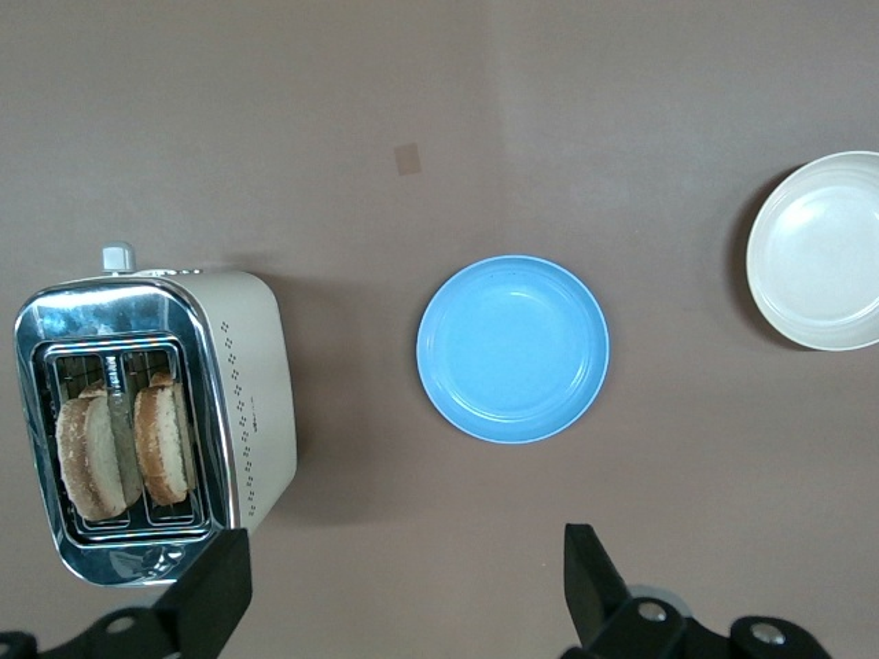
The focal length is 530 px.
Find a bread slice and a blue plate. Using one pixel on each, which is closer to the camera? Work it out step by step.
Bread slice: at (162, 440), depth ≈ 38.2 cm
Blue plate: at (514, 342), depth ≈ 56.7 cm
Compare the depths: 38.2 < 56.7
Closer: bread slice
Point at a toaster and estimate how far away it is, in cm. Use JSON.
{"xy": [117, 328], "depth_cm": 39.3}
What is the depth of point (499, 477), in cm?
59.9
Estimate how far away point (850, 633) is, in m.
0.618
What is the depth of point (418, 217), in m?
0.559
